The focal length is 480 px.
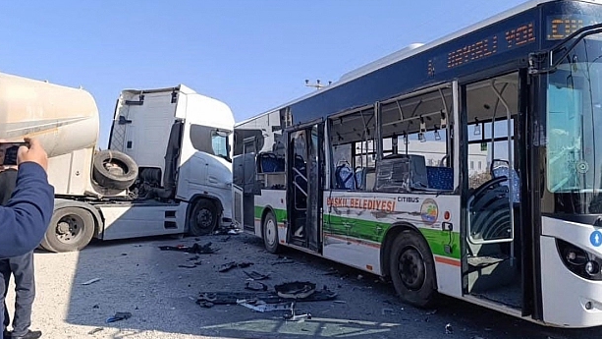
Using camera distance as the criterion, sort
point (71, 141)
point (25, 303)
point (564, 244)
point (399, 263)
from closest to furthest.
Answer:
1. point (564, 244)
2. point (25, 303)
3. point (399, 263)
4. point (71, 141)

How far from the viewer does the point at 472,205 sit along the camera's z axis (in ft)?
16.3

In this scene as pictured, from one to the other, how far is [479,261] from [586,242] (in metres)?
1.37

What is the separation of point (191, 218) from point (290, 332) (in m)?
8.70

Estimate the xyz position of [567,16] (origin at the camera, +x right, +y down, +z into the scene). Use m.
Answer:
(2.23, -1.29, 3.93)

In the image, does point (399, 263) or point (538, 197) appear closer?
point (538, 197)

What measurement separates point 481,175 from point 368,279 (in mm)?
3015

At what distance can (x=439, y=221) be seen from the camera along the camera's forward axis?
5150mm

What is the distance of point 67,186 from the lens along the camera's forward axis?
10.8 meters

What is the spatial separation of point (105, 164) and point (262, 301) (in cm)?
732

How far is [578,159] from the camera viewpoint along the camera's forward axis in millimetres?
3866

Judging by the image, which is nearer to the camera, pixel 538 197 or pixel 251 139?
pixel 538 197

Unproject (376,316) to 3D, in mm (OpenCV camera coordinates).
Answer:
(887, 1726, 5537)

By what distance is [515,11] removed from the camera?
14.2 ft

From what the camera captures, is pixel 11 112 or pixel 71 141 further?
pixel 71 141

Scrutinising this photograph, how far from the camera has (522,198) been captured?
414 centimetres

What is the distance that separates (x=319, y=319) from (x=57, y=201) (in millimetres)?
7615

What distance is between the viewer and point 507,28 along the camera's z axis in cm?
439

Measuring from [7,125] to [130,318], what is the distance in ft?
15.9

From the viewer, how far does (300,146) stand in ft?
28.7

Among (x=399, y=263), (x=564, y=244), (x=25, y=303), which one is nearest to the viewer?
(x=564, y=244)

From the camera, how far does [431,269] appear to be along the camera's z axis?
209 inches

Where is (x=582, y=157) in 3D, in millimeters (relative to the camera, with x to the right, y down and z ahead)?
(2334, -98, 3866)
